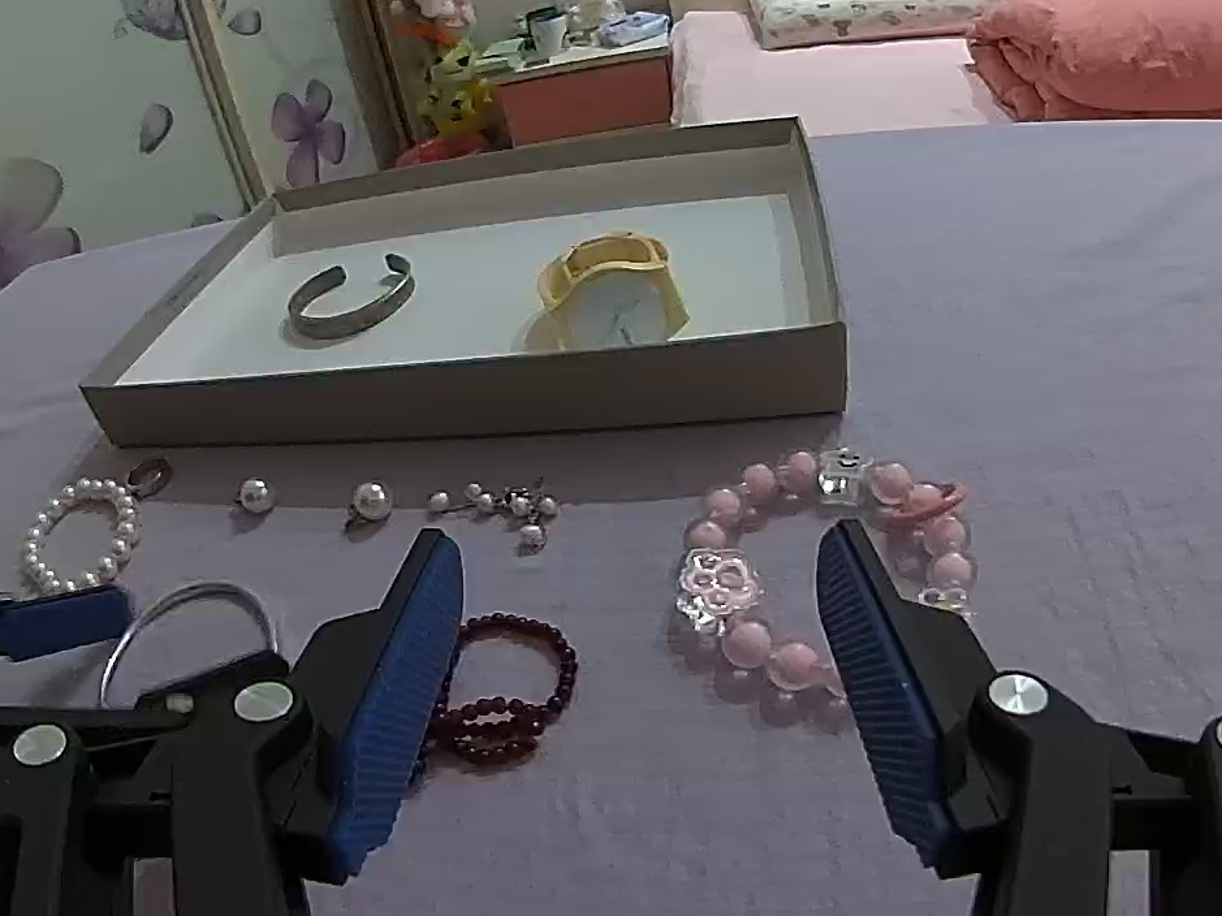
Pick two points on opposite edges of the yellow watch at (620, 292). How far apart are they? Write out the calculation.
Physical size ≈ 4.5 cm
Opposite edges: (550, 316), (671, 275)
Size in the image = sqrt((671 - 550)^2 + (316 - 275)^2) = 128 px
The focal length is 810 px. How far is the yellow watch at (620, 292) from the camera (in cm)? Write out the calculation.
Depth = focal length * physical size / size in the image = 810 * 4.5 / 128 = 28.5 cm
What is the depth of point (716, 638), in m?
0.197
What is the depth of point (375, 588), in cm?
22.8
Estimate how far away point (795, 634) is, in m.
0.192
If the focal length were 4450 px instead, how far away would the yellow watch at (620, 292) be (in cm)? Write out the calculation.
Depth = focal length * physical size / size in the image = 4450 * 4.5 / 128 = 156.4 cm
